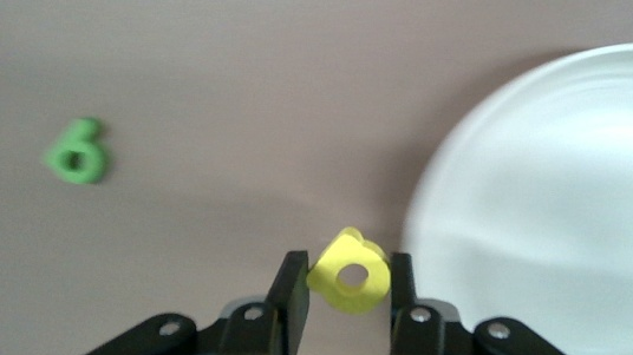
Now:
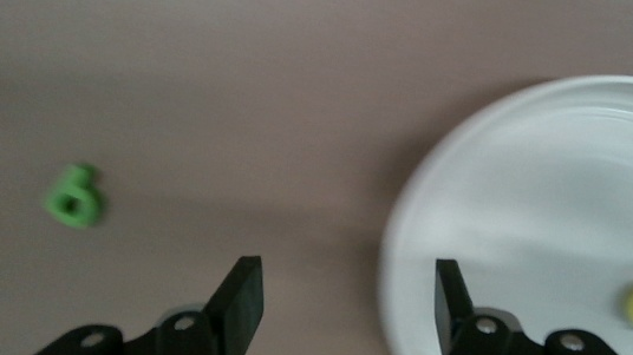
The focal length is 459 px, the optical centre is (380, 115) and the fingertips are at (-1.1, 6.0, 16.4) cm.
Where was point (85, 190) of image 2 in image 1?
[90, 144]
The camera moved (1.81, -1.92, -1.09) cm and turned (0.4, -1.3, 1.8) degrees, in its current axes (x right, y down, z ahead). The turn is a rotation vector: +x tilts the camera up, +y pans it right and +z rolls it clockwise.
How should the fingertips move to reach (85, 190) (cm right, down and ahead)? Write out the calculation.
Same point in image 1: (90, 144)
Lens distortion: small
With the camera's turn undone = (90, 144) rotated by (-0.4, 1.3, -1.8) degrees = (105, 156)
Shift in y = 156 − 190 = -34 px
Pixels from centre = 156 − 115 = 41 px
Depth = (focal length × move down − pixels from centre × move ahead) ÷ shift = (459 × (-1.92) − 41 × (-1.09)) ÷ (-34) = (-881.28 − (-44.69)) ÷ (-34) = -836.59 ÷ (-34) = 24.6 cm
Right of the camera ≈ -16.1 cm
Down from the camera ≈ 4.1 cm
Offset = (right, down, depth) − fingertips = (-16.1, 4.1, 24.6) − (-1.1, 6.0, 16.4) = (-15.0, -1.9, 8.2) cm
Between the fingers? no
